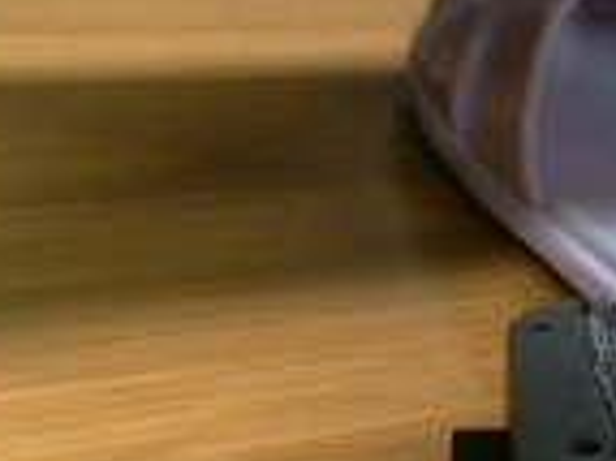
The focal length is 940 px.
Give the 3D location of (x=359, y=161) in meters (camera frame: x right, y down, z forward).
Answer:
(0.011, -0.013, 0.188)

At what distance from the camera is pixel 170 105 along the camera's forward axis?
0.20 metres

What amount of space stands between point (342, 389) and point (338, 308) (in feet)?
0.06

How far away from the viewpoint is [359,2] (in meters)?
0.24

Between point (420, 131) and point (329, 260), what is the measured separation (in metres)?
0.05

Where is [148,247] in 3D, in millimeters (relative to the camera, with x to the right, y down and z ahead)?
(-25, 3, 164)

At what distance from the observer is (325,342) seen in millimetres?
147

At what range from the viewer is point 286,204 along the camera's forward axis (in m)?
0.18

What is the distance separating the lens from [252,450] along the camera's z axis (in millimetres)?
129

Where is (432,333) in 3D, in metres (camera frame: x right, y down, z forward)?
(0.020, 0.017, 0.149)

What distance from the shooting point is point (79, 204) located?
172 mm

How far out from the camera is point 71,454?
0.421 ft

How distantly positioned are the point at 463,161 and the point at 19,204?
7.6 centimetres

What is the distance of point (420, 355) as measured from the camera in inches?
5.72

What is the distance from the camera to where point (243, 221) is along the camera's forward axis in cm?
17.1

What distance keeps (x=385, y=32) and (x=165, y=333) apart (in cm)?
11.3
